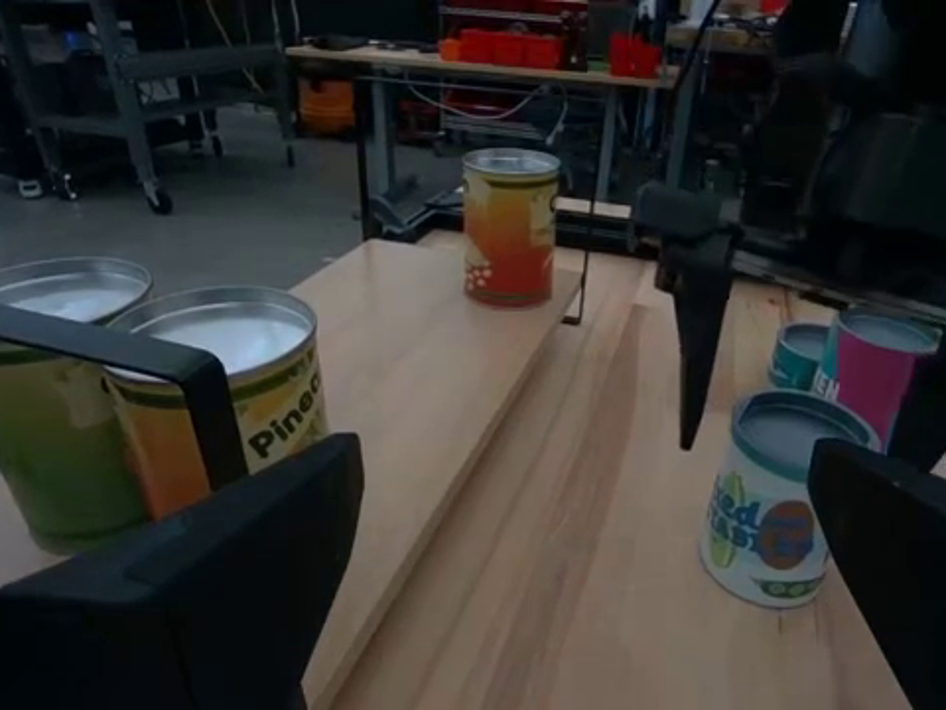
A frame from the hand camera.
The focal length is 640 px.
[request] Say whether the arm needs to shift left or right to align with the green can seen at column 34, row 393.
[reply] Left
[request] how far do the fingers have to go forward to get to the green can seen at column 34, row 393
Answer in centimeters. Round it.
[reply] About 10 centimetres
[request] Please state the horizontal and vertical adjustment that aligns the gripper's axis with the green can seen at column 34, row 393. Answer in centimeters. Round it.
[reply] Left: 18 centimetres; down: 3 centimetres
